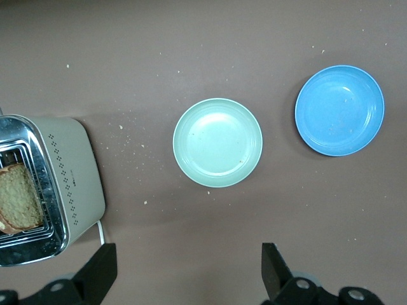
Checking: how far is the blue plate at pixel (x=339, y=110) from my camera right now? 54.9 centimeters
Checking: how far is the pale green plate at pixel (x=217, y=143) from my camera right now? 56.0 centimeters
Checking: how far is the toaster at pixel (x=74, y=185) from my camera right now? 45.4 centimeters
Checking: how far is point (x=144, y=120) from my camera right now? 56.0 centimeters
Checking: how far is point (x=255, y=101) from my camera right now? 55.3 centimeters
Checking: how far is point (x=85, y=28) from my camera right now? 53.5 centimeters
